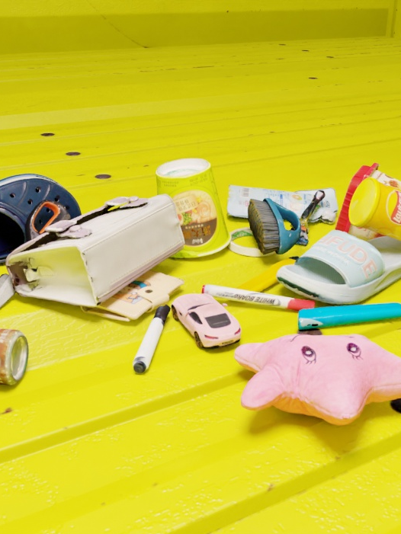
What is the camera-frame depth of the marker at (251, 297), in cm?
89.3
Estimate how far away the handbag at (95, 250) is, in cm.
91.8
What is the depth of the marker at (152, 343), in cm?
80.7
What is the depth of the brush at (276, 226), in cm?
104.2
